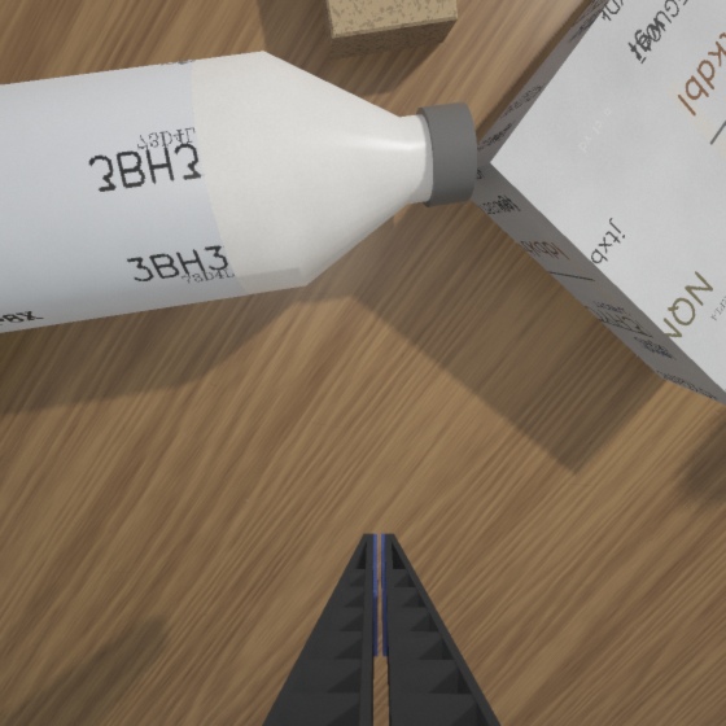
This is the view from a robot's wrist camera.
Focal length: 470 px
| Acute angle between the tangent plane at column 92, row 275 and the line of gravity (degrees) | 54 |
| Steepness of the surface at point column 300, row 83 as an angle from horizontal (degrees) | 53 |
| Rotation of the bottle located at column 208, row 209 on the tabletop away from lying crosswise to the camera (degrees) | 8 |
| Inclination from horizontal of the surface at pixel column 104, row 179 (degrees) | 4 |
